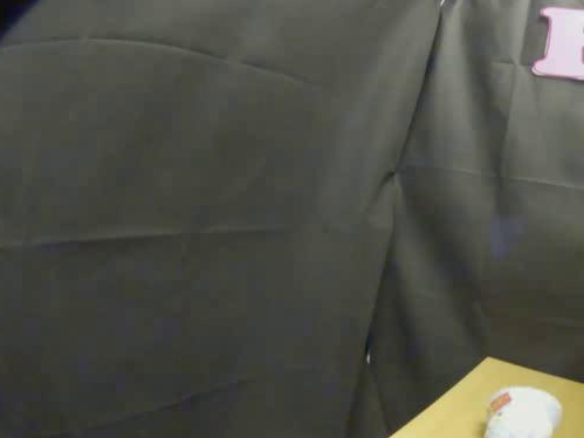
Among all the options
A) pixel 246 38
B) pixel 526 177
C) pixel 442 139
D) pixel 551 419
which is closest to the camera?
pixel 551 419

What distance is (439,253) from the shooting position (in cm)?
93.9

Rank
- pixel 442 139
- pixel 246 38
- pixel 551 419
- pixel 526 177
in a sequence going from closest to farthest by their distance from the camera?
1. pixel 551 419
2. pixel 246 38
3. pixel 526 177
4. pixel 442 139

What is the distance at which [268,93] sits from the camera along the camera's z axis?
778 mm

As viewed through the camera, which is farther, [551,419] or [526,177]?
[526,177]

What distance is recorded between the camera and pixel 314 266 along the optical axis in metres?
0.895

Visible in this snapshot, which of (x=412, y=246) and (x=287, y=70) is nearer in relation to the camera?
(x=287, y=70)

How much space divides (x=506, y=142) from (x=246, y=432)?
1093 millimetres

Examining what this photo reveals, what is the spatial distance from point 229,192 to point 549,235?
74.6 centimetres

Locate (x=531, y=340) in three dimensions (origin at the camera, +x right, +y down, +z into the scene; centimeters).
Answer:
(59.1, 35.1, 75.1)

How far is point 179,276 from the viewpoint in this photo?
724 mm

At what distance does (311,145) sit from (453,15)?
736 mm

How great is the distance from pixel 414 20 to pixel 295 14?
0.443 m

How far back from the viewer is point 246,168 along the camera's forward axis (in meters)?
0.779

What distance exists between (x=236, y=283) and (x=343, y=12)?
0.774m

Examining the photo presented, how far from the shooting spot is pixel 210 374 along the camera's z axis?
77.0cm

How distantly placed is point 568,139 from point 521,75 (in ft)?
0.882

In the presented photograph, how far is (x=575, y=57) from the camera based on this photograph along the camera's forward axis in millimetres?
752

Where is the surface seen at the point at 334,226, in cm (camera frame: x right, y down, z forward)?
(10.4, 2.2, 91.6)

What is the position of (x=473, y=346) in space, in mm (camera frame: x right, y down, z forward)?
(474, 394, 865)

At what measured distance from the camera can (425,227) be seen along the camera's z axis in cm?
96.7

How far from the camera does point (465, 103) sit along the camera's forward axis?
3.096 ft

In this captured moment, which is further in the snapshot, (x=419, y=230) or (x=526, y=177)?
(x=419, y=230)
